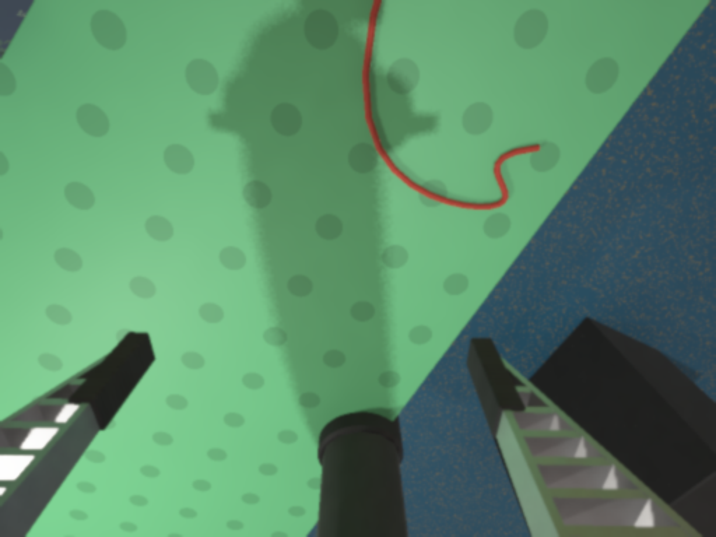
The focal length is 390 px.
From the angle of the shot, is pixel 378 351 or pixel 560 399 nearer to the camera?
pixel 378 351

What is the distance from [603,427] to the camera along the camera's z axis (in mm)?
1061

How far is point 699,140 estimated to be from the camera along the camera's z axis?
1.014 meters

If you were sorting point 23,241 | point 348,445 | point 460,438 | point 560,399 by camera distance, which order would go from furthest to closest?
point 460,438, point 560,399, point 348,445, point 23,241

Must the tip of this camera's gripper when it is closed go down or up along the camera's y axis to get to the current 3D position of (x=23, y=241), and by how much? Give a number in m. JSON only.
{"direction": "up", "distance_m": 0.042}

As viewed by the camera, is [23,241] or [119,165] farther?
[23,241]

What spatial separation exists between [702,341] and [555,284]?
601mm

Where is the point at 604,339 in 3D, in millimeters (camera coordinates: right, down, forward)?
(739, 211, 1166)

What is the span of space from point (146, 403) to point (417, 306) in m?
0.287

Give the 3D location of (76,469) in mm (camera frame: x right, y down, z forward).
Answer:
(-314, 224, 434)

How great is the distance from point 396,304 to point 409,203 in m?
0.091

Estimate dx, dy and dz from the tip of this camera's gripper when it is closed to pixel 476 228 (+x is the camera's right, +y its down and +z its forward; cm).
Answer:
(10.6, -5.2, 21.0)

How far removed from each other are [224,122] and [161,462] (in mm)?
376

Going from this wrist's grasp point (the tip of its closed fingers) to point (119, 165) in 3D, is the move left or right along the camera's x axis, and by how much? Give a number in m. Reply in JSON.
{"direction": "left", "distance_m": 0.160}

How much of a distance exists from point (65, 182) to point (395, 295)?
267 millimetres

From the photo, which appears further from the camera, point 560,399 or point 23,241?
point 560,399

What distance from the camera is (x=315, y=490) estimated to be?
458mm

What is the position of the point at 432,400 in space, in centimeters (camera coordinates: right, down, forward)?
(27.5, 48.5, 142.9)

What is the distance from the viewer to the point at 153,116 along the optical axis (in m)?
0.267

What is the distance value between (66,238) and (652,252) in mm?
1400

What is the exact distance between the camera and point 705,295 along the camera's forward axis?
4.055 feet

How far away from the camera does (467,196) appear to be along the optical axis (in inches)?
11.67

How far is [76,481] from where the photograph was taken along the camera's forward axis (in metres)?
0.445

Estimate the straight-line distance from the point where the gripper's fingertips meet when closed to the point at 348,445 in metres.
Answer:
0.313

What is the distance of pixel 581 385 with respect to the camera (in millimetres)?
1178

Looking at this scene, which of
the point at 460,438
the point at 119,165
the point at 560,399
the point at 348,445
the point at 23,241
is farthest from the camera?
the point at 460,438

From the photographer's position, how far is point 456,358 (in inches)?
52.72
